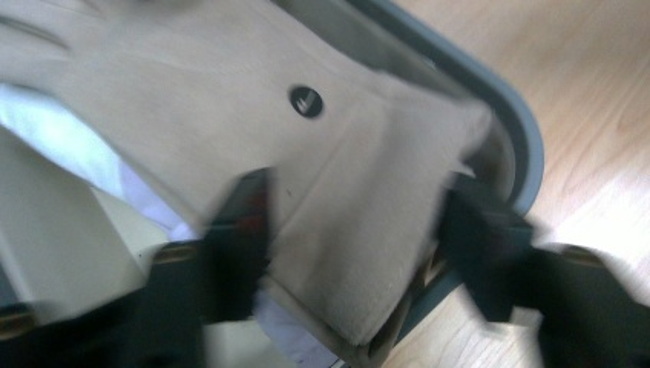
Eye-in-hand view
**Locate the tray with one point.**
[508, 124]

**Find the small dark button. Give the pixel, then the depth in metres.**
[304, 103], 0.127 m

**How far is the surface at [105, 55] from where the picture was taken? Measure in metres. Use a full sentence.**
The camera sees the surface at [105, 55] at a depth of 0.124 m.

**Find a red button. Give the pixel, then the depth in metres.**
I'd need a view that shows the red button, and this one doesn't.

